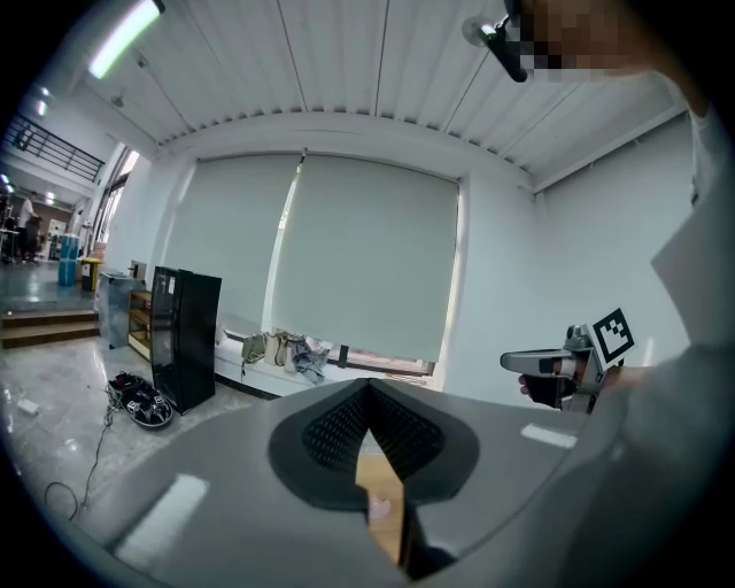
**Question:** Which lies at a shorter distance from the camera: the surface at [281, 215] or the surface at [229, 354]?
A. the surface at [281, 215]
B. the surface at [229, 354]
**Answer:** B

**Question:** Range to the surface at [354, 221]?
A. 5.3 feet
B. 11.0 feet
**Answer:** A

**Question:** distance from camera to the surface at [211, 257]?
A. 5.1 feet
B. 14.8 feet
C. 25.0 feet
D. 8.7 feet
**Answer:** A

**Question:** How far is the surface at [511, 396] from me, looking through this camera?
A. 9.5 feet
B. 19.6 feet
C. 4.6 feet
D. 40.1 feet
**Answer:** C

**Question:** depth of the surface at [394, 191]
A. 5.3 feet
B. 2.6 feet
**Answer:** A

